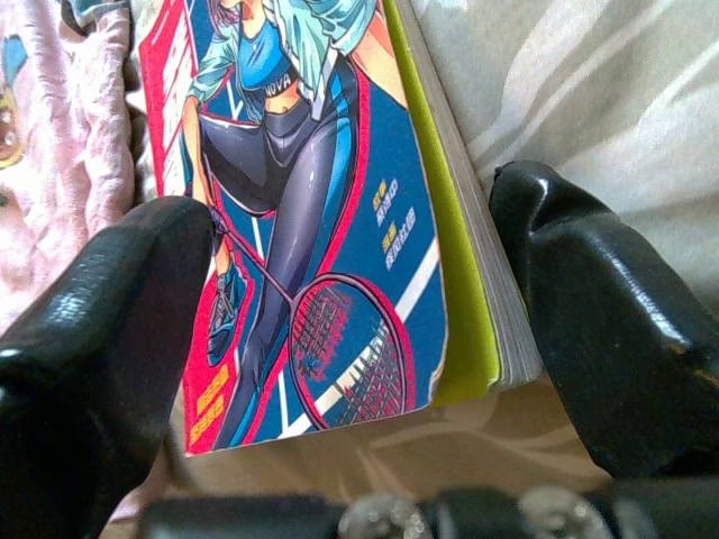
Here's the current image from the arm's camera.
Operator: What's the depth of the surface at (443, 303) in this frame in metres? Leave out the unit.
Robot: 0.087
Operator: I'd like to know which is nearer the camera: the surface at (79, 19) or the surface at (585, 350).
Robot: surface at (585, 350)
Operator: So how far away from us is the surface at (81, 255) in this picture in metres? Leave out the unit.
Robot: 0.064
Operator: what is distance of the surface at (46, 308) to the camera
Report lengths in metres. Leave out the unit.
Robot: 0.055
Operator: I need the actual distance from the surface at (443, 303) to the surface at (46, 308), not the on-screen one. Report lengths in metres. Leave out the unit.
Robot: 0.063
